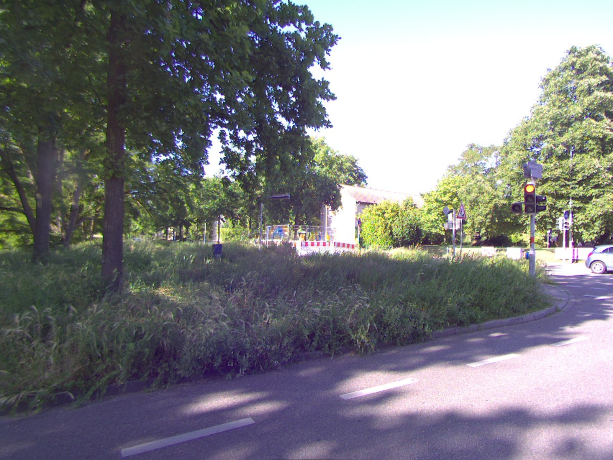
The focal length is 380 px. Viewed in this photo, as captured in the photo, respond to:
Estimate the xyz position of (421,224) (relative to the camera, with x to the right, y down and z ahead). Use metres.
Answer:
(12.49, -0.55, 40.94)

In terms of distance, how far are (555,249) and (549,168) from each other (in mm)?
6212

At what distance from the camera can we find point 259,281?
20.9 ft

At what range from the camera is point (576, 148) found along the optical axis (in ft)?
93.3

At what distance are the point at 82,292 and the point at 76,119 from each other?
7.87ft

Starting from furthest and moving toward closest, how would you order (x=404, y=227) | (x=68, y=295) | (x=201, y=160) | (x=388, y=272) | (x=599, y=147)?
(x=404, y=227)
(x=599, y=147)
(x=201, y=160)
(x=388, y=272)
(x=68, y=295)

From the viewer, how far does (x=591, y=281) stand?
13509 mm

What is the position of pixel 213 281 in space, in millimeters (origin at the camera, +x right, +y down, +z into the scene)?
(-1691, 895, 6862)

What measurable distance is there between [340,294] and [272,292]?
135 cm

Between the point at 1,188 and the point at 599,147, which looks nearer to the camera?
the point at 1,188

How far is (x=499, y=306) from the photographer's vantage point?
286 inches

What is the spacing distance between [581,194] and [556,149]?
4219mm

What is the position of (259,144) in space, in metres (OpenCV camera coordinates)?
(-0.83, -1.45, 6.72)

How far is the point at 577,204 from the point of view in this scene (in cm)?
2837

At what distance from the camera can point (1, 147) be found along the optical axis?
17.9 meters

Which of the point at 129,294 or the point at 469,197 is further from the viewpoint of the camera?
the point at 469,197

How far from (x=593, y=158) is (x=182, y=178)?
31.3m

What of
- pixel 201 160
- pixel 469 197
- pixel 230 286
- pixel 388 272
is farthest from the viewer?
pixel 469 197

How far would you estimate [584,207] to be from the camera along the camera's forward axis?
28.1m

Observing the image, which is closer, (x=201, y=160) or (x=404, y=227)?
(x=201, y=160)

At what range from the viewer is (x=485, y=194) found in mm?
31154

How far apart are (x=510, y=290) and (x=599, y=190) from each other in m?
26.4

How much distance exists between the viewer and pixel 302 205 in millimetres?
31436
